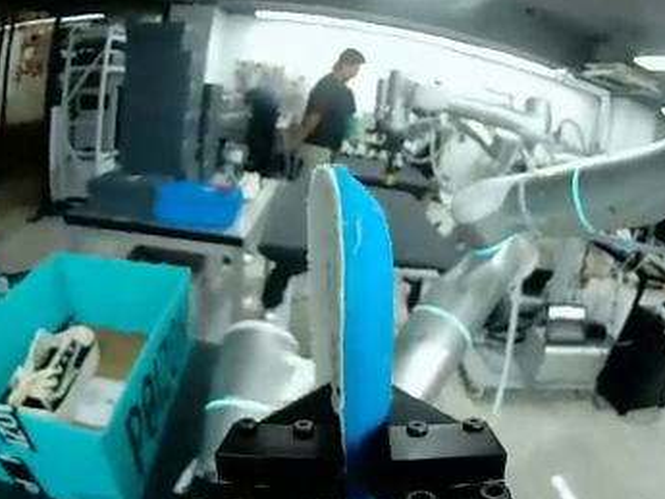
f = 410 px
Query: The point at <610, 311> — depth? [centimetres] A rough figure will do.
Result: 203 centimetres.
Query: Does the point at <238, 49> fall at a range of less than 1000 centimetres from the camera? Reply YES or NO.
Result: YES.
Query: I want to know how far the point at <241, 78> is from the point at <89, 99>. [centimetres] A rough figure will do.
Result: 182 centimetres.
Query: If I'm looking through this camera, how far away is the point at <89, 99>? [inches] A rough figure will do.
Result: 130 inches.
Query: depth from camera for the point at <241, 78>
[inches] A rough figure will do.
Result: 174 inches.
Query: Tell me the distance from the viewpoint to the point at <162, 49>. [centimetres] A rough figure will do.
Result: 153 centimetres.
